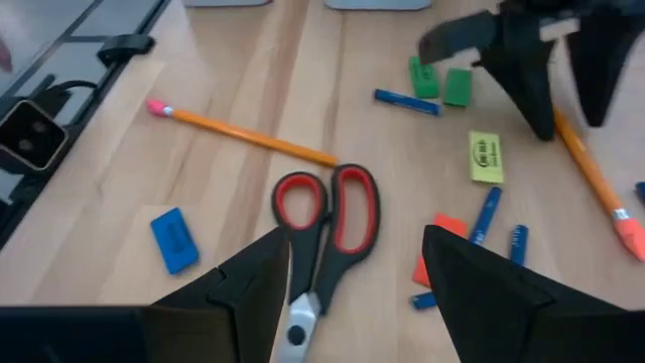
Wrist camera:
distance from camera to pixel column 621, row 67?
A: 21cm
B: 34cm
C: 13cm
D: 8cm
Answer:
A: 21cm
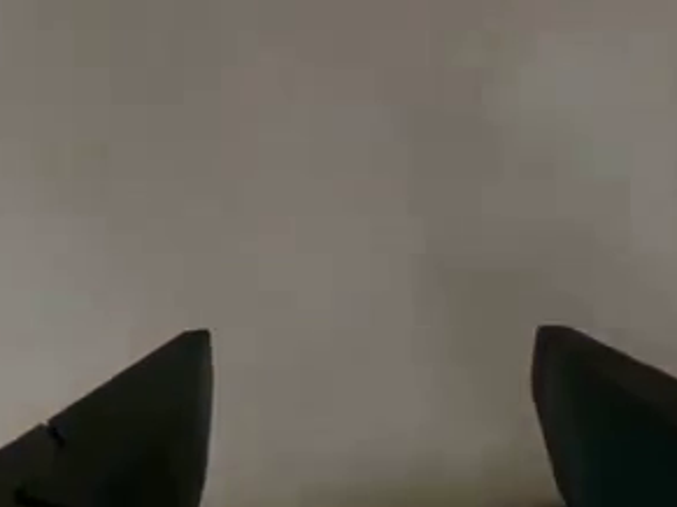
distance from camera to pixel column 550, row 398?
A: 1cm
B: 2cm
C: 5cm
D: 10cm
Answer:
D: 10cm
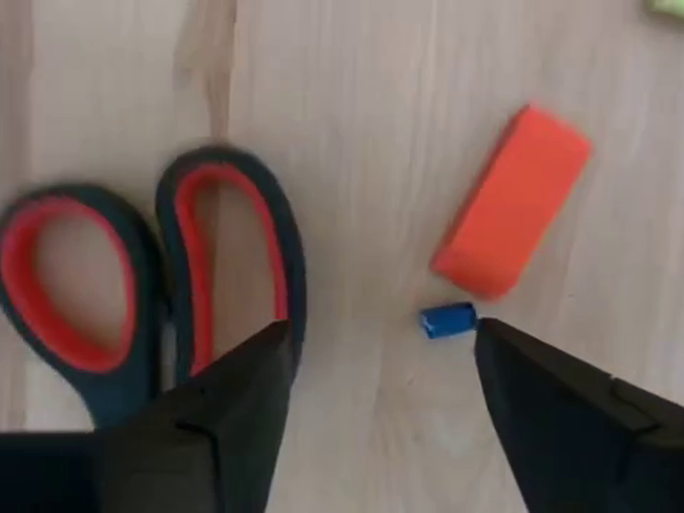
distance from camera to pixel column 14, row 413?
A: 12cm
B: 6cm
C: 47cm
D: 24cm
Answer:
A: 12cm
